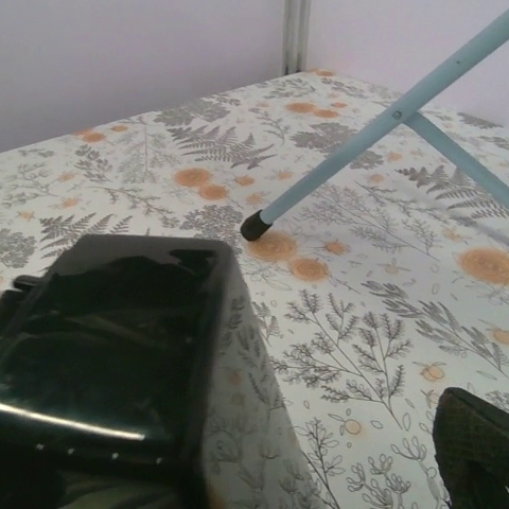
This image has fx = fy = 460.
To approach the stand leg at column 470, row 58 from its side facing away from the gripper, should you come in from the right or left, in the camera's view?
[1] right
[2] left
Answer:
1
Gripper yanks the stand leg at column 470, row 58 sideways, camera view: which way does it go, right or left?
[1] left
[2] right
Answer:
1
